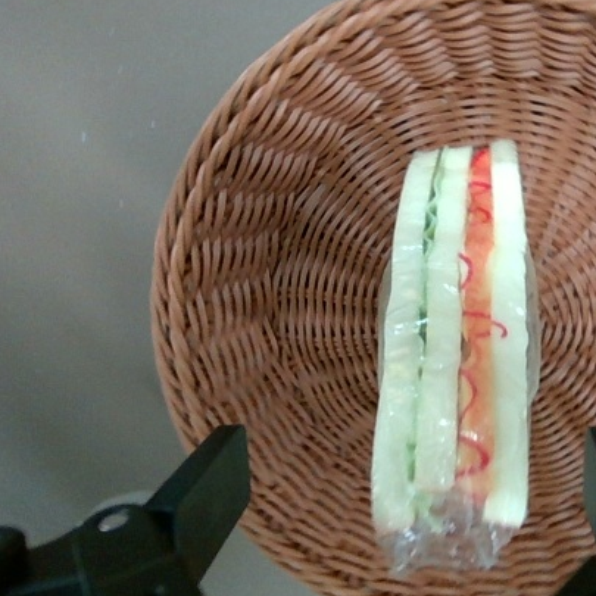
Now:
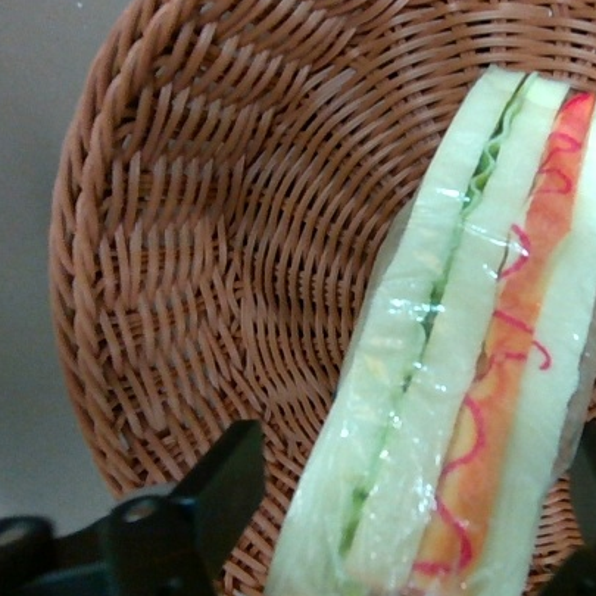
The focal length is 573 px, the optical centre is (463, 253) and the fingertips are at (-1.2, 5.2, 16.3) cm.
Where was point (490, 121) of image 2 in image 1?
[425, 190]
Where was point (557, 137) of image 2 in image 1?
[473, 185]
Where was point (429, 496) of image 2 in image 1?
[453, 433]
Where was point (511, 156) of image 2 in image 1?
[446, 209]
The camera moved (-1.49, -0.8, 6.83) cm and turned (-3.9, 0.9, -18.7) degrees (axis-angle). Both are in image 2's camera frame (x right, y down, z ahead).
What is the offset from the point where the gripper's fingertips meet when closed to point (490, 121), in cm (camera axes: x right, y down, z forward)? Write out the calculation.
In image 1: (425, 190)
Lens distortion: small
Without the rotation = (425, 190) rotated by (3.9, -0.9, 18.7) degrees = (444, 140)
Parallax in x = 444 − 490 = -46 px
Pixels from centre = 444 − 463 = -19 px
Depth = (focal length × move right − pixels from centre × move ahead) / parallax = (573 × (-1.49) − (-19) × 6.83) / (-46) = (-853.77 − (-129.77)) / (-46) = -724 / (-46) = 15.7 cm
Right of the camera = (x − centre x) × depth / focal length = (490 − 463) × 15.7 / 573 = 0.7 cm
Down from the camera = (y − centre y) × depth / focal length = (121 − 253) × 15.7 / 573 = -3.6 cm
Offset = (right, down, depth) − fingertips = (0.7, -3.6, 15.7) − (-1.2, 5.2, 16.3) = (1.9, -8.8, -0.6) cm
Between the fingers? no
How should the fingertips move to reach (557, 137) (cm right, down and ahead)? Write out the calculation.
In image 1: (473, 185)
Lens distortion: small
Without the rotation = (473, 185) rotated by (3.9, -0.9, 18.7) degrees = (492, 151)
Parallax in x = 492 − 557 = -65 px
Pixels from centre = 492 − 463 = 29 px
Depth = (focal length × move right − pixels from centre × move ahead) / parallax = (573 × (-1.49) − 29 × 6.83) / (-65) = (-853.77 − 198.07) / (-65) = -1051.84 / (-65) = 16.2 cm
Right of the camera = (x − centre x) × depth / focal length = (557 − 463) × 16.2 / 573 = 2.7 cm
Down from the camera = (y − centre y) × depth / focal length = (137 − 253) × 16.2 / 573 = -3.3 cm
Offset = (right, down, depth) − fingertips = (2.7, -3.3, 16.2) − (-1.2, 5.2, 16.3) = (3.9, -8.5, -0.1) cm
Between the fingers? no
